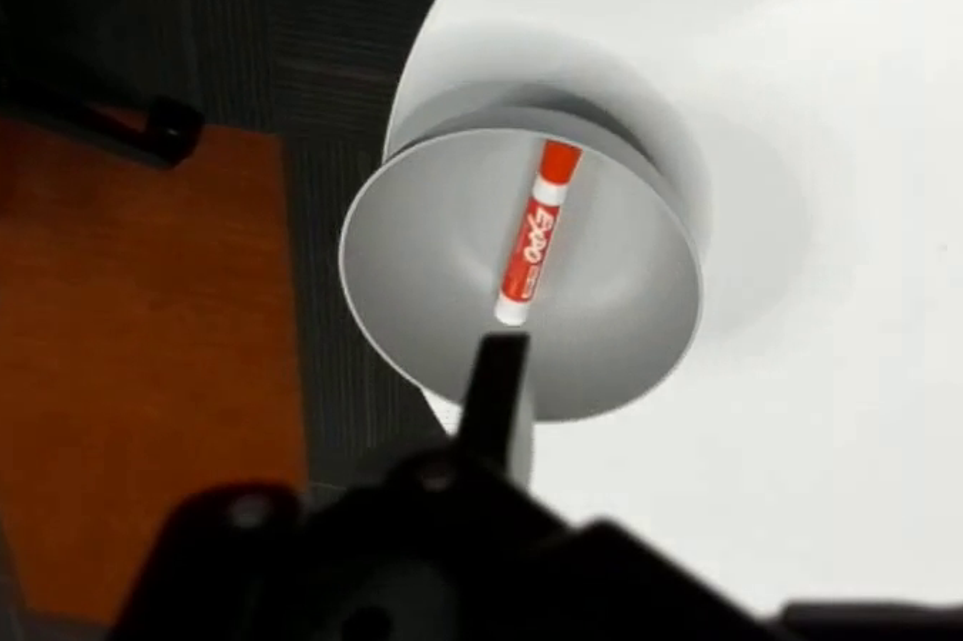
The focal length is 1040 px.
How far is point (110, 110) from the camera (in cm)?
138.0
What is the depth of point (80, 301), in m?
1.570
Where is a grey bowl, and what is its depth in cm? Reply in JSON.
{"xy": [438, 208], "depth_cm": 53.3}
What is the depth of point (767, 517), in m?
0.657
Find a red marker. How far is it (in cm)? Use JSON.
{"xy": [532, 230], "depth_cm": 52.0}
